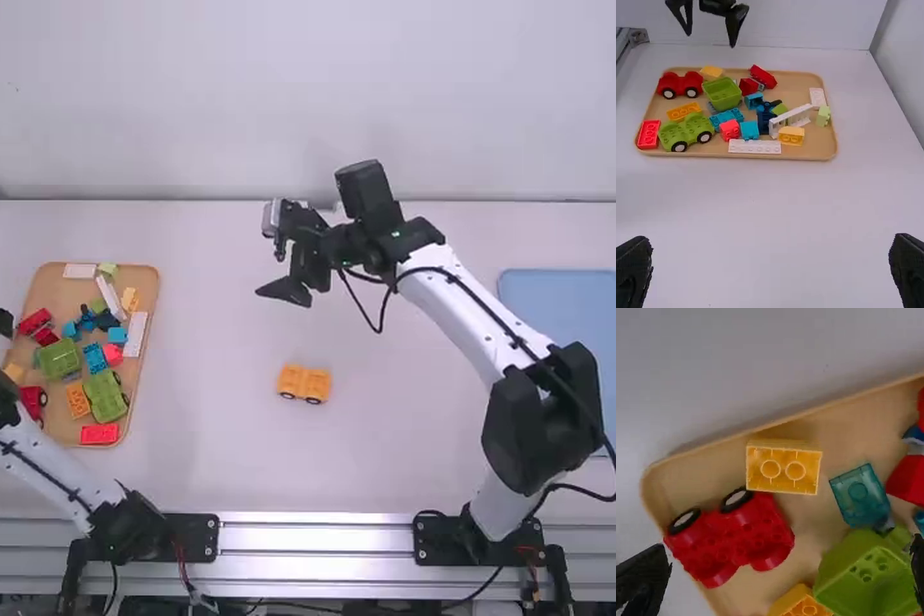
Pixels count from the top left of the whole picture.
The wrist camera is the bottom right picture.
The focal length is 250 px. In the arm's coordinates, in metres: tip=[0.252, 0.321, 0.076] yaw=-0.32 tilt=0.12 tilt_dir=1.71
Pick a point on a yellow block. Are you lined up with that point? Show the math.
Yellow block: at (783, 467)
Going straight down, the gripper lands at: (796, 478)
Error right in the picture: about -0.009 m
Error up in the picture: about 0.007 m
Picture right, in the arm's axes = (cos(yaw), sin(yaw)) = (cos(-0.32), sin(-0.32)) = (0.949, -0.315)
Picture up, in the arm's axes = (-sin(yaw), cos(yaw)) = (0.315, 0.949)
Move = error right * picture right + error up * picture up = -0.009 * (0.949, -0.315) + 0.007 * (0.315, 0.949) = (-0.006, 0.009) m
Target = tip + move = (0.252, 0.321) + (-0.006, 0.009) = (0.246, 0.330) m
Distance to move = sqrt((-0.006)^2 + 0.009^2) = 0.011 m
Lined up (within 0.02 m)? 0.011 < 0.02, so yes
